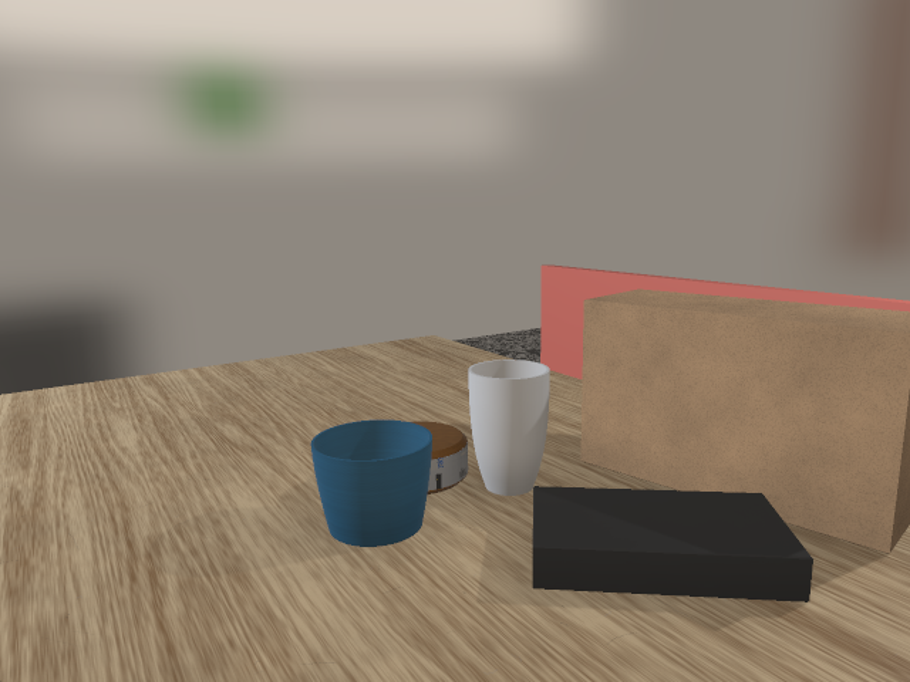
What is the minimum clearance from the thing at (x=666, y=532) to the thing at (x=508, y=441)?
Approximately 4 centimeters

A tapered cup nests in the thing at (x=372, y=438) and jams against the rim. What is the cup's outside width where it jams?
Approximately 8 centimeters

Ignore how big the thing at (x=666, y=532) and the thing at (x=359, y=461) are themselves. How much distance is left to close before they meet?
Approximately 7 centimeters

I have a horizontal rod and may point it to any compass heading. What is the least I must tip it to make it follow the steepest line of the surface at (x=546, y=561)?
Approximately 90 degrees

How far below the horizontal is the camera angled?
Approximately 12 degrees

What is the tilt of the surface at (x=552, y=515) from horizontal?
Approximately 0 degrees

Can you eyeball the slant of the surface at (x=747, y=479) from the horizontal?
Approximately 90 degrees

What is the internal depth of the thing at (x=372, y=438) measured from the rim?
Approximately 6 centimeters

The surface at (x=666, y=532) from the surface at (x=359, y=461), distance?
Approximately 19 centimeters

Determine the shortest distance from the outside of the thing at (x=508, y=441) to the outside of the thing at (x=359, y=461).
Approximately 4 centimeters

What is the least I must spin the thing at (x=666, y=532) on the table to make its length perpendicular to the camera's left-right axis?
Approximately 83 degrees

